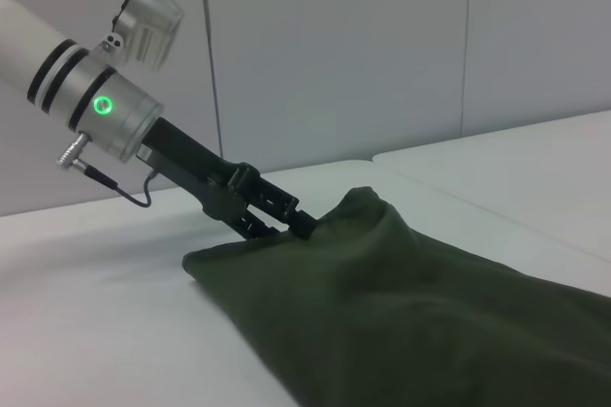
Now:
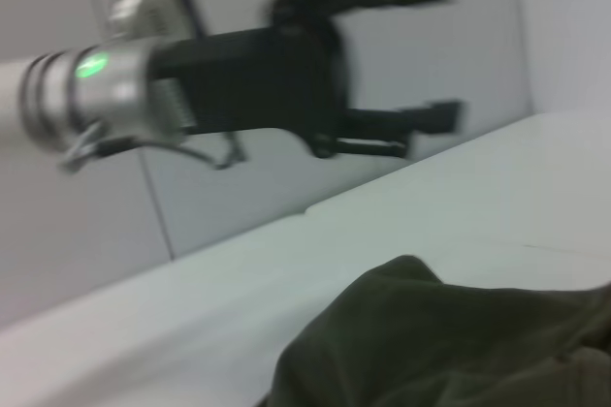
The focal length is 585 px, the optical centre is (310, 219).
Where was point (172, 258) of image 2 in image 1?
hidden
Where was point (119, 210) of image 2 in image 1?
[180, 107]
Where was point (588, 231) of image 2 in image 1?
out of view
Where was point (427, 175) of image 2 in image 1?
[517, 146]
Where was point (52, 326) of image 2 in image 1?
[89, 210]
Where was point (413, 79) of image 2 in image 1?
[532, 33]
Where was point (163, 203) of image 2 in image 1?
[227, 109]
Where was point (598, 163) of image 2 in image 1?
out of view
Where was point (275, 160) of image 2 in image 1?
[356, 90]
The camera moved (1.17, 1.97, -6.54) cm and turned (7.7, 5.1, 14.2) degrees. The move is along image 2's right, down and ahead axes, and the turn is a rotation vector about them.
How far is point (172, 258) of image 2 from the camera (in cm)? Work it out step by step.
Same point in image 1: hidden, so can't triangulate
Depth: about 82.9 cm
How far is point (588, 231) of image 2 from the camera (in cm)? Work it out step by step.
Same point in image 1: out of view, so can't triangulate
Depth: about 55.4 cm
